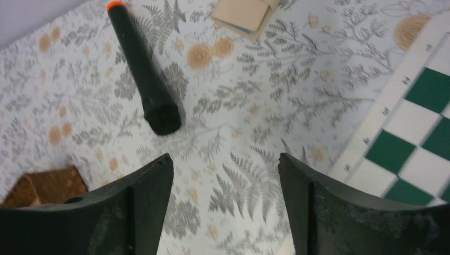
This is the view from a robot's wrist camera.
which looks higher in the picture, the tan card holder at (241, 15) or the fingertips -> the tan card holder at (241, 15)
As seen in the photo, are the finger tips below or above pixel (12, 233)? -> above
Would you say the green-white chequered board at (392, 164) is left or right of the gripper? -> right
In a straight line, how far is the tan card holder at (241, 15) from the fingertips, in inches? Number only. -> 8.9
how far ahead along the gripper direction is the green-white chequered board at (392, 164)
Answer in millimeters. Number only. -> 47
